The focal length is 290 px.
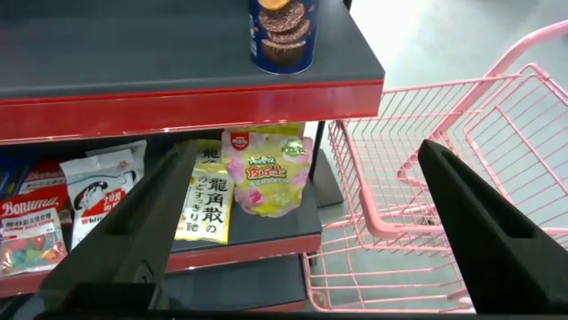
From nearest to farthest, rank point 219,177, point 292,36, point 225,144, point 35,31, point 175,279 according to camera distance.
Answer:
1. point 292,36
2. point 35,31
3. point 225,144
4. point 219,177
5. point 175,279

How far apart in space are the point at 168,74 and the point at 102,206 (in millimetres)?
454

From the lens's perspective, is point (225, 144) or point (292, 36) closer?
point (292, 36)

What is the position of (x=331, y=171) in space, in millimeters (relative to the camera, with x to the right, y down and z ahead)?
(210, 35, 1311)

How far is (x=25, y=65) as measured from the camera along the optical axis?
28.2 centimetres

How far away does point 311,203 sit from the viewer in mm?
677

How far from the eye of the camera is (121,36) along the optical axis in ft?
1.057

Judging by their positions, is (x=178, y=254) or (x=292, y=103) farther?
(x=178, y=254)

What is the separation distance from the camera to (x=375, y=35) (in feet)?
6.855

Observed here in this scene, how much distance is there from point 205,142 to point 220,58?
463mm

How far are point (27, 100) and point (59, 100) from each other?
0.080 feet

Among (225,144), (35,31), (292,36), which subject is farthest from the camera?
(225,144)

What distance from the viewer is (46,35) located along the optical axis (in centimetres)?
31.8

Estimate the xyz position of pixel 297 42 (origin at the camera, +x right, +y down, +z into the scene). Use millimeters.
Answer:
(12, -110, 263)

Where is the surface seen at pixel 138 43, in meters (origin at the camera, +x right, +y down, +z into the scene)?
(-0.159, -0.130, 0.314)

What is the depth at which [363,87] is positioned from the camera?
0.304 meters

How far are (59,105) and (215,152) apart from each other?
0.468 metres

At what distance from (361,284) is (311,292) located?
0.201 meters

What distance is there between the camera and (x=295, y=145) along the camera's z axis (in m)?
0.544

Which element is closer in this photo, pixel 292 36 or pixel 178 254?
pixel 292 36

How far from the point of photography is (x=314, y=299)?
3.080 ft

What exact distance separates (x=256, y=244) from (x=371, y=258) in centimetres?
62.8

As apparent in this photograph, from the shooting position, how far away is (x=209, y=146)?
0.737 meters
